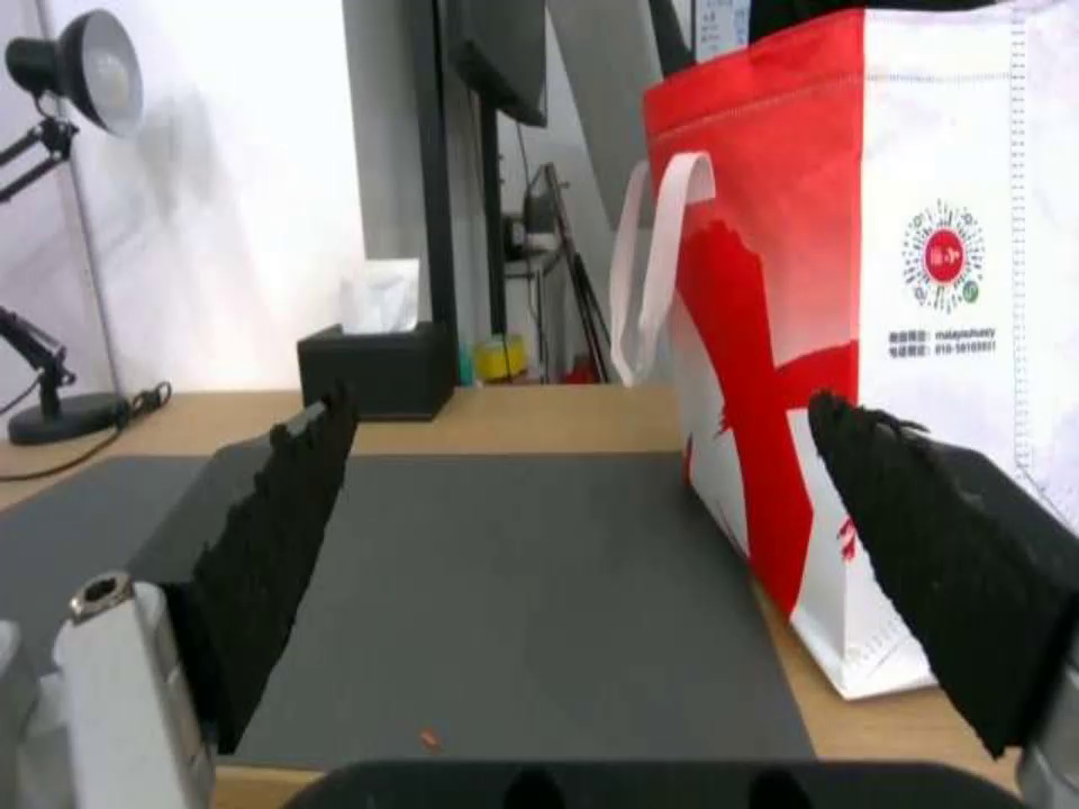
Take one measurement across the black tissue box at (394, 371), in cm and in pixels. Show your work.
Real size ≈ 22.9 cm
Endpoints: (300, 376), (455, 369)
Apparent size = √((455 - 300)² + (376 - 369)²) = 155 px
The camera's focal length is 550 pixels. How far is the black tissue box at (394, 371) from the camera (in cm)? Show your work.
Depth = focal length × real size / apparent size = 550 × 22.9 / 155 = 81.3 cm
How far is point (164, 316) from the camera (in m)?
0.993
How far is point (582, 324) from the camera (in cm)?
284.7
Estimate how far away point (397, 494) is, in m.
0.588
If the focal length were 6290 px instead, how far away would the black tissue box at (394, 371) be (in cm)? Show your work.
Depth = focal length × real size / apparent size = 6290 × 22.9 / 155 = 929.3 cm
